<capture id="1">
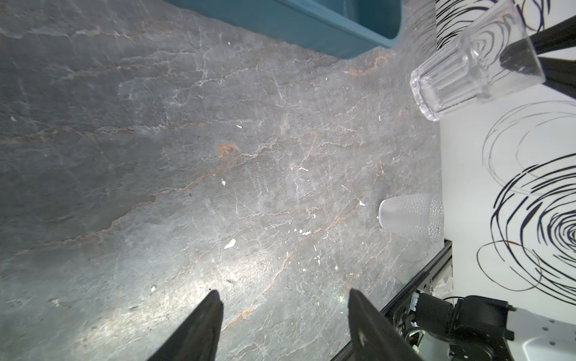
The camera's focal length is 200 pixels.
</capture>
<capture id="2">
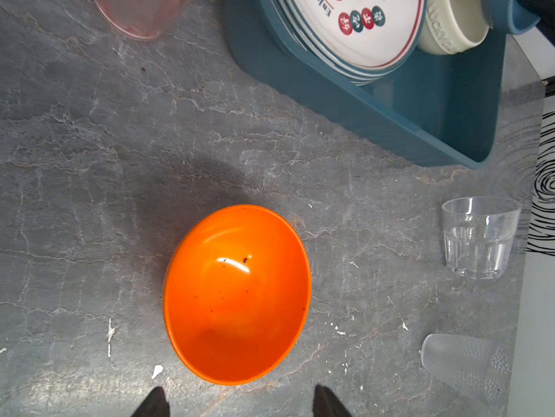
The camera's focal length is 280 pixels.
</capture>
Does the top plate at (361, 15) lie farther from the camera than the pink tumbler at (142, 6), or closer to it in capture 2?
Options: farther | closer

farther

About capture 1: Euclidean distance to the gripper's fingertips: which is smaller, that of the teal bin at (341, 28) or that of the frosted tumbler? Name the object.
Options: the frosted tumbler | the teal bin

the teal bin

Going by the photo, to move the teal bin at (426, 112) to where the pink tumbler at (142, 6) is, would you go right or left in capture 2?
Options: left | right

left

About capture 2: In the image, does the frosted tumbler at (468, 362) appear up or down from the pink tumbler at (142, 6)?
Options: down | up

down

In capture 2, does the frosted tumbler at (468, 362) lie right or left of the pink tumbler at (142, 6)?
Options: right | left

right

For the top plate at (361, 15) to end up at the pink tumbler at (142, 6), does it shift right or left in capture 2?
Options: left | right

left

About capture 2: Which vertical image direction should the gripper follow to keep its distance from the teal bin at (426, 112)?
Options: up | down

down

